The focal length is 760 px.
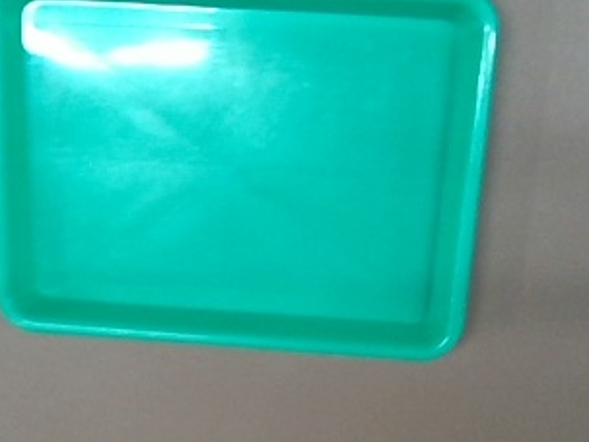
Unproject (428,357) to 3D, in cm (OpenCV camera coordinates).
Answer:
(9.6, 9.7, 53.2)

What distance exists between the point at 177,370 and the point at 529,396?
0.27m

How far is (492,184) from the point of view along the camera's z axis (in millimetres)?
534

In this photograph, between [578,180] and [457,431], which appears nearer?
[578,180]

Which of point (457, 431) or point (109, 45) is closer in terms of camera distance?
point (109, 45)

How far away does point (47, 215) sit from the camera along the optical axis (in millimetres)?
553

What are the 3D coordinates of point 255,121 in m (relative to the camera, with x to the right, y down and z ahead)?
(-0.027, -0.068, 0.533)

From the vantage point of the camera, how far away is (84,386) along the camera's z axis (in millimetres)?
575

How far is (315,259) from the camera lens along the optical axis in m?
0.55

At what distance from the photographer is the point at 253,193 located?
542 millimetres

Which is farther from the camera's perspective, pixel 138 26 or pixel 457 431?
pixel 457 431

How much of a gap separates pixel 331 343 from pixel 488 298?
0.395 feet

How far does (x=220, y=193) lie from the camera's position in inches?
21.40

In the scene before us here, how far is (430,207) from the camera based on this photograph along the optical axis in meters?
0.54

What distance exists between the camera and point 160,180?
0.54 metres

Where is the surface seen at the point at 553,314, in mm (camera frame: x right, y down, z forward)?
(189, 69, 548)

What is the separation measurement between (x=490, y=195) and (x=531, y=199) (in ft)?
0.10

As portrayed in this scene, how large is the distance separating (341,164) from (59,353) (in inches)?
10.16

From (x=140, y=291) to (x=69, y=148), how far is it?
0.376 ft

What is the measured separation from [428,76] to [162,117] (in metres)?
0.19

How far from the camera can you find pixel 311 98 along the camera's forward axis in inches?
20.78
